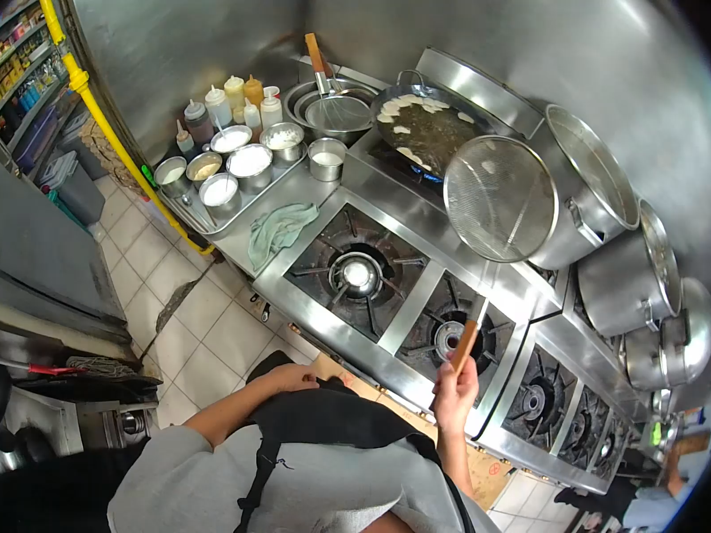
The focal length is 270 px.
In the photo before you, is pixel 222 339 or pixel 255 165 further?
pixel 222 339

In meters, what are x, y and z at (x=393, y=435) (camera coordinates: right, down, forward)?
(0.050, 0.209, 0.290)

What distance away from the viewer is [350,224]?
789 millimetres

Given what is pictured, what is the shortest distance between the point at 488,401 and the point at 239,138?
1099 millimetres

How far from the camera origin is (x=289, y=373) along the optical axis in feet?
1.768

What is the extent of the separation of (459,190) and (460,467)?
458 millimetres

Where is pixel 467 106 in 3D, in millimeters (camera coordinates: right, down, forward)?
(368, -512, 719)

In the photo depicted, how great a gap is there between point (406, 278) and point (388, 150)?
0.356 m

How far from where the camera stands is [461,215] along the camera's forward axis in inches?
16.85

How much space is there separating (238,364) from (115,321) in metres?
0.805

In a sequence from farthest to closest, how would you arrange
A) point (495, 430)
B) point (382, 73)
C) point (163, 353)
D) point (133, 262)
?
point (133, 262), point (163, 353), point (382, 73), point (495, 430)

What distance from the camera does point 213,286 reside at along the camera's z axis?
137.2 cm

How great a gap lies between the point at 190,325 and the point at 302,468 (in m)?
1.383

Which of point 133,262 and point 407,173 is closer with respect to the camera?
point 407,173

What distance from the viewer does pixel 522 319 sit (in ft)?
2.493

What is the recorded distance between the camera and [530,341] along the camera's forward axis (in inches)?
28.94

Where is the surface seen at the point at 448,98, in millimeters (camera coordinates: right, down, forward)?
(304, -528, 714)

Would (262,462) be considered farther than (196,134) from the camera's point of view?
No

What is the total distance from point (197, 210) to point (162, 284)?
0.922 meters

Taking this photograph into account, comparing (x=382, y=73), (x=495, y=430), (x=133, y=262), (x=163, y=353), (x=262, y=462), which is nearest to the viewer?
(x=262, y=462)

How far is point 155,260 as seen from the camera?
1.341 m

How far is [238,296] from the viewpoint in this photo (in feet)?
4.498

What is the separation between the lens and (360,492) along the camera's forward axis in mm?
183
